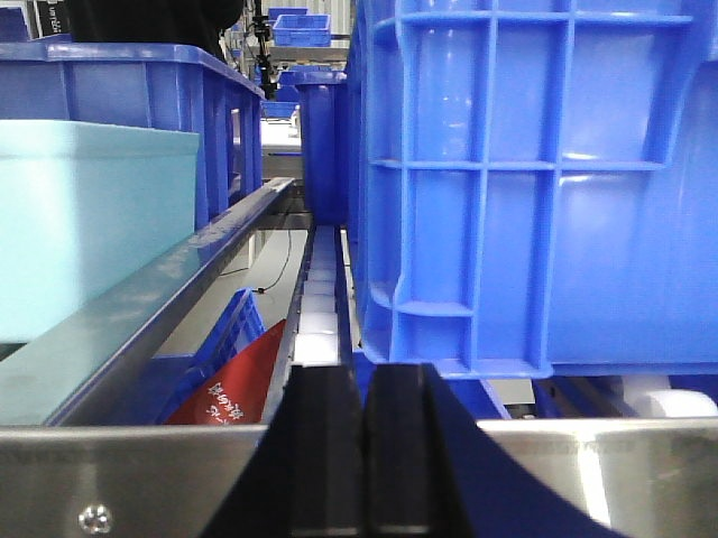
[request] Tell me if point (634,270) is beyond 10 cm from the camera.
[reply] Yep
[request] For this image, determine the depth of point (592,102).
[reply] 21.3 cm
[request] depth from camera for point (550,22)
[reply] 20.2 cm
